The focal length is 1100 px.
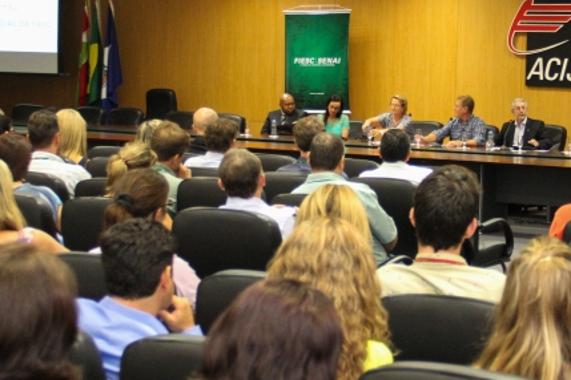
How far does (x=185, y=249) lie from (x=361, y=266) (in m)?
2.22

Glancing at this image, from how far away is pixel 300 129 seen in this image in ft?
24.7

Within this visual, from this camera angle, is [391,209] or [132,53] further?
[132,53]

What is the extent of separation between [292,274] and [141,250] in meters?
0.41

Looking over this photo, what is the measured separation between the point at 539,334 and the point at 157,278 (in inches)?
42.7

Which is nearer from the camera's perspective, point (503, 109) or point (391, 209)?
point (391, 209)

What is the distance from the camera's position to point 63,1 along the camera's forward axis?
1719cm

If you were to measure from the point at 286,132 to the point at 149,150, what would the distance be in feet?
24.7

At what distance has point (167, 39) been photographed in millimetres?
16908

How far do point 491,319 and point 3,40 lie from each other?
14.6 metres

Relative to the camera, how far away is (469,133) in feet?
40.0

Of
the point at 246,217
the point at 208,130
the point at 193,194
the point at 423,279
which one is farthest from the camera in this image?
the point at 208,130

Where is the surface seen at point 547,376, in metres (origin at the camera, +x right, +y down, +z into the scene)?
(0.59, 0.42, 2.41)

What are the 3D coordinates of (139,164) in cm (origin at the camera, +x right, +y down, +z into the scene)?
(-75, -13, 572)

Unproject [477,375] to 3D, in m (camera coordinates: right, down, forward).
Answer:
(0.37, 0.36, 2.10)

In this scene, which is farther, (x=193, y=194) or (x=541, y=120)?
(x=541, y=120)

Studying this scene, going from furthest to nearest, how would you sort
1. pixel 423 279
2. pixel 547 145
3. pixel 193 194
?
pixel 547 145 > pixel 193 194 > pixel 423 279

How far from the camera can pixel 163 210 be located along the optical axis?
15.2ft

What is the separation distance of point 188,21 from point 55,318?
48.5ft

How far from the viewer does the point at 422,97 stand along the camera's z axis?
14.8 metres

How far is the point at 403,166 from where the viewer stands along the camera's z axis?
7456mm

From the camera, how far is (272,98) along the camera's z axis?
52.9 ft

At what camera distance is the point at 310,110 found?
49.3 ft
